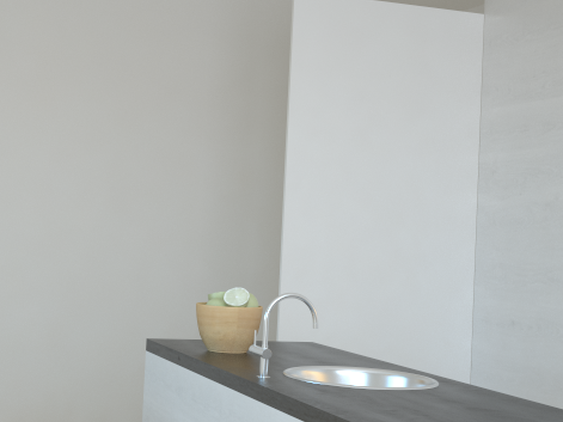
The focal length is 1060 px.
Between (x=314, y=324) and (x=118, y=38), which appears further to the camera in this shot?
(x=118, y=38)

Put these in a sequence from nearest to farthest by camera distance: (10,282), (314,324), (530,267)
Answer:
(314,324) < (530,267) < (10,282)

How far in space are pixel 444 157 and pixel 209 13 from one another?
5.74 feet

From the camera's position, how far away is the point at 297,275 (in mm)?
4655

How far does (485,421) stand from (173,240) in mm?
3777

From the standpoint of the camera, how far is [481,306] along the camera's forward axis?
4.94m

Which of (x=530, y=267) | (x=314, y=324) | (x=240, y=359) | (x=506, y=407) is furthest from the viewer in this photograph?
(x=530, y=267)

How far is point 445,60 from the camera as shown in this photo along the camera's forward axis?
4.95 metres

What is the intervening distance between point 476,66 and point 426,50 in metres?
0.27

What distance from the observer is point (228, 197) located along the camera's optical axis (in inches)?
235

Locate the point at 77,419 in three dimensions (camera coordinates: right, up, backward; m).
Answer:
(-1.10, -1.12, -5.63)

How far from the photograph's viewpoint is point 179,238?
5866mm

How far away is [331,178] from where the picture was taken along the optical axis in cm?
472

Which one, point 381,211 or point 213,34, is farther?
point 213,34

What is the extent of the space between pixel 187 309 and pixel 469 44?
211 centimetres

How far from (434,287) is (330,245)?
1.81 feet

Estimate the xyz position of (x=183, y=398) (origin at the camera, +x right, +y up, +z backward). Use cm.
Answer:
(-29, -55, -309)

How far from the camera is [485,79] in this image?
499 cm

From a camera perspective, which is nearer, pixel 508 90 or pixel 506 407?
pixel 506 407

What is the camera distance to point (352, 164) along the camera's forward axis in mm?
4762

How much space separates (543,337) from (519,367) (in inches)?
8.3

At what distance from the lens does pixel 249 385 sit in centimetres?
261

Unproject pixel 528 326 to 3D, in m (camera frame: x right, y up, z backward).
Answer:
(1.04, -0.49, -4.61)
